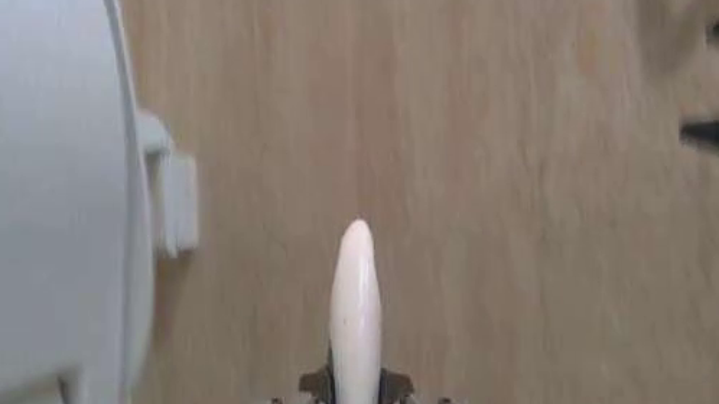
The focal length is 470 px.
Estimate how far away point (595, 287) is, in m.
0.385
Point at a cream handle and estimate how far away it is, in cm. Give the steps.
Position in the image: (354, 322)
Edge pixels: (329, 331), (381, 331)
Apparent span = 381 - 329 = 52 px
True span ≈ 2.1 cm
Depth = focal length × true span / apparent span = 470 × 2.1 / 52 = 19.0 cm
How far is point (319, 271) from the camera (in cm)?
50.2
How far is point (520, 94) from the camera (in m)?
0.408
